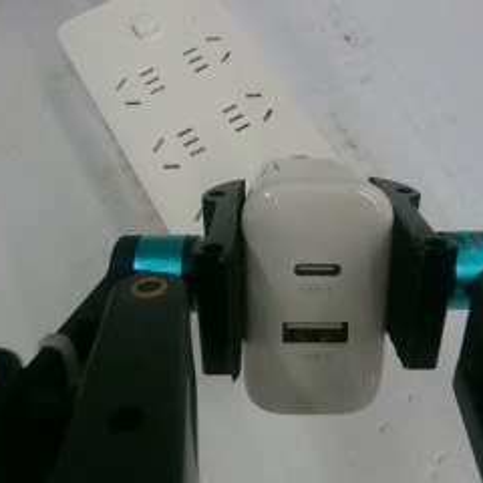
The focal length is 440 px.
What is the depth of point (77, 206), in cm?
23.2
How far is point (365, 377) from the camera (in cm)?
10.2
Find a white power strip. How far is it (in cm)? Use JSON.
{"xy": [204, 115], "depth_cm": 21.6}
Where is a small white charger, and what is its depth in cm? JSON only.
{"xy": [316, 216], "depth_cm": 9.2}
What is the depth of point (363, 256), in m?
0.095
